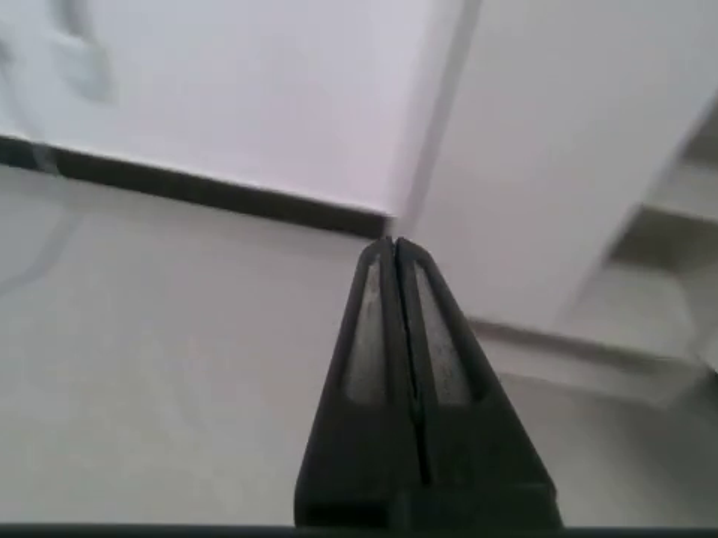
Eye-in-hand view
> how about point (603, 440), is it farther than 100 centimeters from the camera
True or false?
False
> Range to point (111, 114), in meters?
0.738
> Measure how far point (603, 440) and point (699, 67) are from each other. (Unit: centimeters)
49.6
